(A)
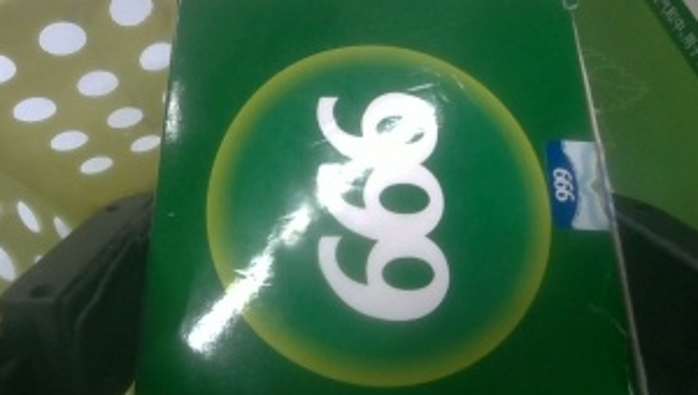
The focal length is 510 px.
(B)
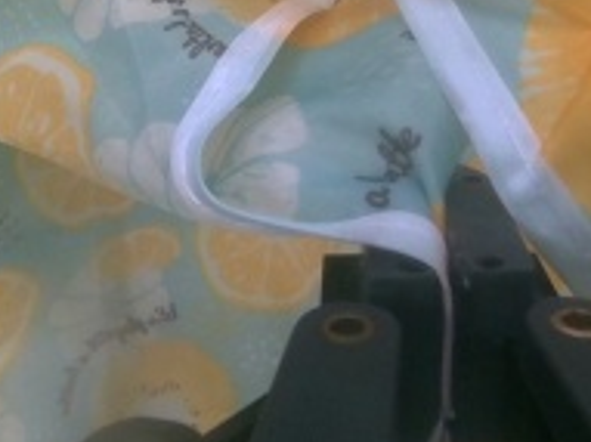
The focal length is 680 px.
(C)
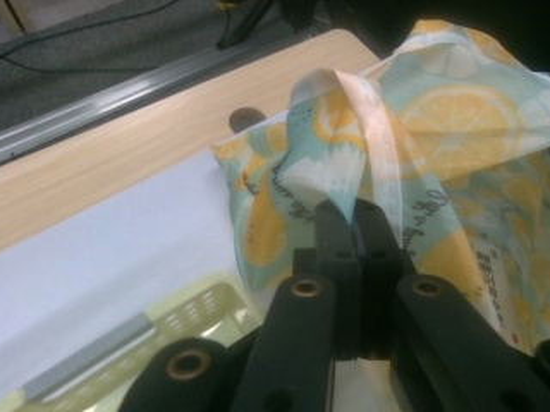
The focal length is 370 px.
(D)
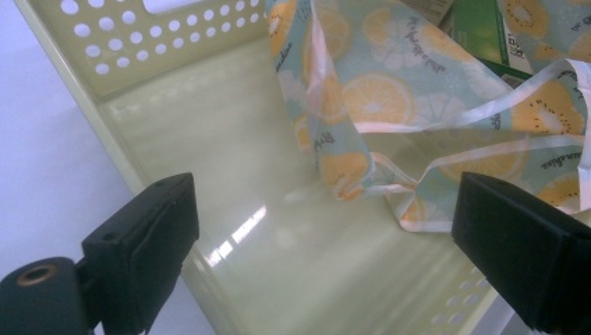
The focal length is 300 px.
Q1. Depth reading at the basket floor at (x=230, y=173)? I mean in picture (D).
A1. 222 millimetres.

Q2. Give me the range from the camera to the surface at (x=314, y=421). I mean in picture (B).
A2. 59 millimetres.

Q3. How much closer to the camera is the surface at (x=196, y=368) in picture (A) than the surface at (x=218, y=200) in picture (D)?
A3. 145 millimetres.

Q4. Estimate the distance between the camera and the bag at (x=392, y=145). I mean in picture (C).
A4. 107 millimetres.

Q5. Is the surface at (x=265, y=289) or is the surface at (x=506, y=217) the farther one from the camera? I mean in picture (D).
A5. The surface at (x=265, y=289).

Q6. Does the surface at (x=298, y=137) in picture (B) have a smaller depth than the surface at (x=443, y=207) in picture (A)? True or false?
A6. False.

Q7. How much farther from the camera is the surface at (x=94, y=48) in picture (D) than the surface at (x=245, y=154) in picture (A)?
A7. 133 millimetres.

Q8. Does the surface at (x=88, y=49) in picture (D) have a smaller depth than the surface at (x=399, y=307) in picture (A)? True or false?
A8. False.

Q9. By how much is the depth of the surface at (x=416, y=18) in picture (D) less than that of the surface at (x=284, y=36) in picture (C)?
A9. 1322 millimetres.

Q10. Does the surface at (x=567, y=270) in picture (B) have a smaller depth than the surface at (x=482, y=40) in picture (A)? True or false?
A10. False.

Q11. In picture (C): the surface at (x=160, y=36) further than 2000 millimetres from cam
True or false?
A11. False.

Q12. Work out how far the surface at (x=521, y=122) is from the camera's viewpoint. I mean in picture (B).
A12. 135 millimetres.

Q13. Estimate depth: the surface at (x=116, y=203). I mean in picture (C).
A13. 391 millimetres.

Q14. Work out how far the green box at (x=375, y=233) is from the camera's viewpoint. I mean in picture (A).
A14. 70 millimetres.

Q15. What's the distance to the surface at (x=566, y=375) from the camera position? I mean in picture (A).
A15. 68 millimetres.

